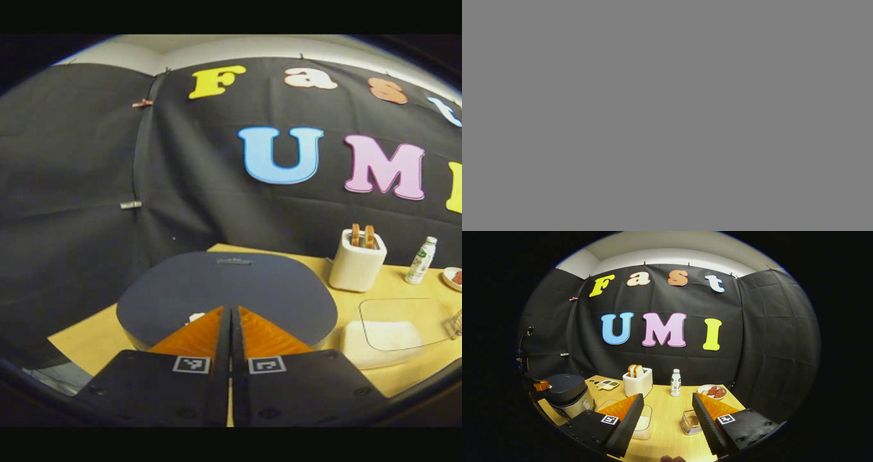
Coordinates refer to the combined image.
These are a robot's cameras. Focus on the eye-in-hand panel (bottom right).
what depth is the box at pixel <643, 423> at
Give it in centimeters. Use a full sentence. Seen from the camera, the box at pixel <643, 423> lies at a depth of 32.0 cm.
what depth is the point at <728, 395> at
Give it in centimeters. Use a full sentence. Seen from the camera, the point at <728, 395> lies at a depth of 53.3 cm.
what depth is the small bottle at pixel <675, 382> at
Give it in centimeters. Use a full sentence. Seen from the camera, the small bottle at pixel <675, 382> lies at a depth of 58.1 cm.
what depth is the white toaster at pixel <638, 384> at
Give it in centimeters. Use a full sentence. Seen from the camera, the white toaster at pixel <638, 384> lies at a depth of 51.4 cm.
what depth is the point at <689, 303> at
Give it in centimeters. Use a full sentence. Seen from the camera, the point at <689, 303> lies at a depth of 83.1 cm.
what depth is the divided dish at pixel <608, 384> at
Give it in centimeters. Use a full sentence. Seen from the camera, the divided dish at pixel <608, 384> lies at a depth of 63.2 cm.
